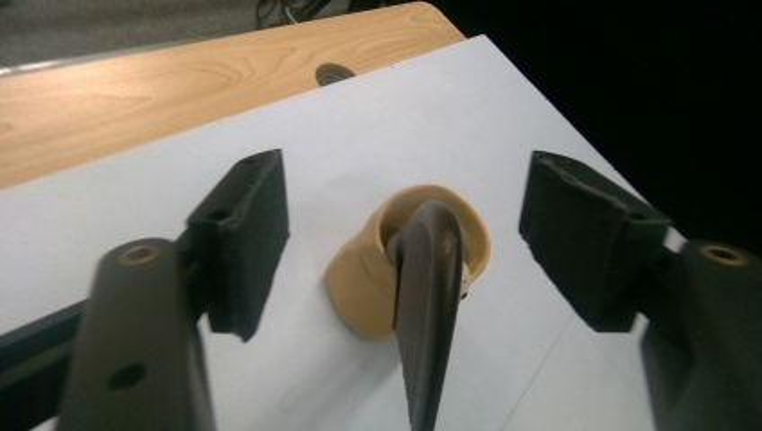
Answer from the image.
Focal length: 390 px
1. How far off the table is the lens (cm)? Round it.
25 centimetres
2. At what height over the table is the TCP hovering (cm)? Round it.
16 centimetres
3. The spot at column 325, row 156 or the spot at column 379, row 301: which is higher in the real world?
the spot at column 379, row 301
